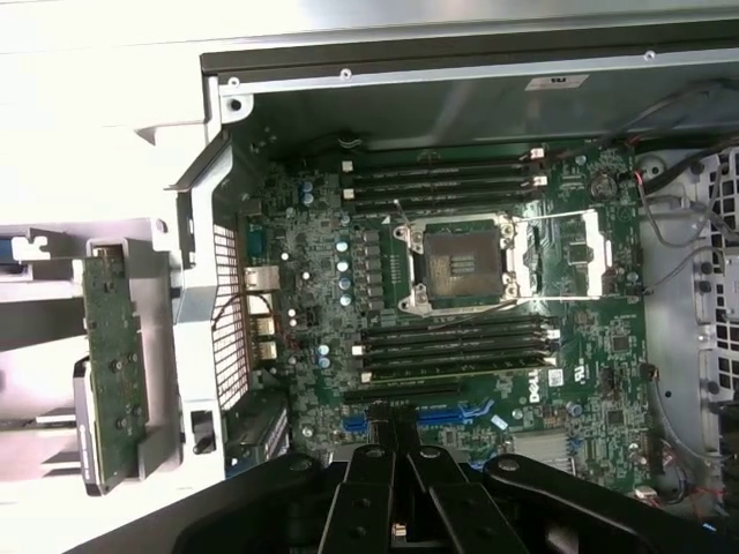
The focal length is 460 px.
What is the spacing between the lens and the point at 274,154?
32.6 cm

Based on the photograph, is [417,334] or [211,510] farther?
[417,334]

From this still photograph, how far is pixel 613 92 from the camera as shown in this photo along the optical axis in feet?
0.848

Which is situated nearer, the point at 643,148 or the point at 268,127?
the point at 268,127

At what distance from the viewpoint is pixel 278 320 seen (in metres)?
0.342

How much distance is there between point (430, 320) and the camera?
351 millimetres

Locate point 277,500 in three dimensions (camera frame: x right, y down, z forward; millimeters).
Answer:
(-18, 44, 91)

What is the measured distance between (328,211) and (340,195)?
0.050 ft

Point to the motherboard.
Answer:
[462,313]

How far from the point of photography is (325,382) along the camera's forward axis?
0.352 metres

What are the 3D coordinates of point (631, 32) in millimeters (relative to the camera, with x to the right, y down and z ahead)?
(119, -113, 203)

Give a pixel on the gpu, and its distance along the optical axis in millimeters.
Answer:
(110, 369), 302 millimeters

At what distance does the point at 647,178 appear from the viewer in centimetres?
36.6

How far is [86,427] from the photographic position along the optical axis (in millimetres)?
288

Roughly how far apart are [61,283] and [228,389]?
0.195 meters

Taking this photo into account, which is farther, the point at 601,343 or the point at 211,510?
the point at 601,343

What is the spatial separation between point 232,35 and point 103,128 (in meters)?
0.072

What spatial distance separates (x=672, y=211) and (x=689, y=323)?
0.093 metres

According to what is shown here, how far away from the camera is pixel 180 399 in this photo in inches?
7.94
